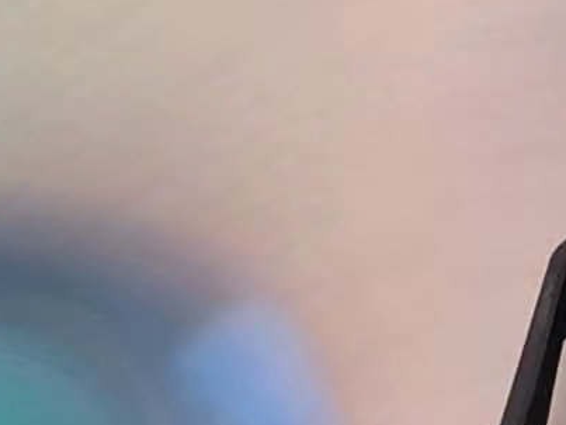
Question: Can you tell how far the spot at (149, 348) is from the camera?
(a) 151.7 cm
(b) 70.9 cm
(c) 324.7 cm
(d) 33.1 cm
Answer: d

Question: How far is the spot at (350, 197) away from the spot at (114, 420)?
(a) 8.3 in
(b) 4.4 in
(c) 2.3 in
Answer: b

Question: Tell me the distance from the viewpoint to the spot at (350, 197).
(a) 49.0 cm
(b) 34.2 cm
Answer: b

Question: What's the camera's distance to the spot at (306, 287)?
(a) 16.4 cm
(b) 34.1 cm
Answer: b

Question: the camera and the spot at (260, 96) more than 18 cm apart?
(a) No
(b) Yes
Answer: b

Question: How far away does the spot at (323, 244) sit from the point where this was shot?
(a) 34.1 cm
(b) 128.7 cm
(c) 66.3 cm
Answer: a

